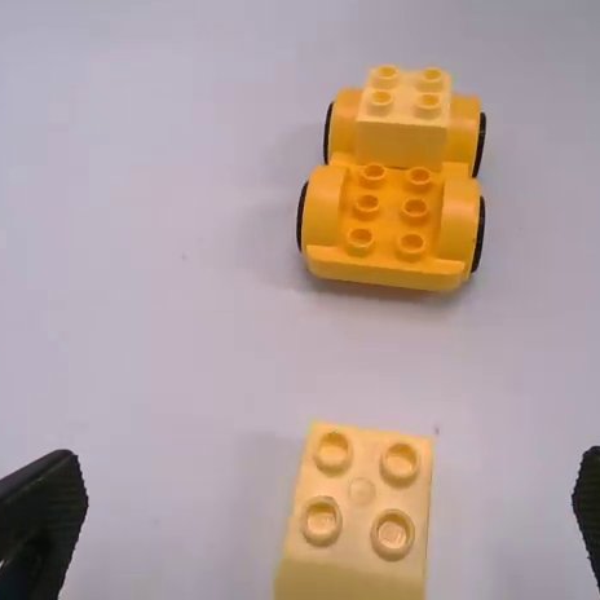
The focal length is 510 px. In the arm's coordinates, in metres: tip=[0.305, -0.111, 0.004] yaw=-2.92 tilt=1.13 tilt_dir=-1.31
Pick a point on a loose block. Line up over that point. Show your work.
Loose block: pixel (356, 578)
Spot straight below the gripper: (341, 515)
Offset right in the image ≈ 0.003 m
Offset up in the image ≈ -0.013 m
Image right, in the arm's axes = (cos(yaw), sin(yaw)) = (cos(-2.92), sin(-2.92)) = (-0.976, -0.220)
Image up, in the arm's axes = (-sin(yaw), cos(yaw)) = (0.220, -0.976)
Move = offset right × image right + offset up × image up = 0.003 × (-0.976, -0.220) + (-0.013) × (0.220, -0.976) = (-0.006, 0.012) m
Goal = tip + move = (0.305, -0.111) + (-0.006, 0.012) = (0.299, -0.099) m
Length of the move = √((-0.006)² + 0.012²) = 0.013 m
Already lined up (within 0.02 m)? 0.013 < 0.02, so yes
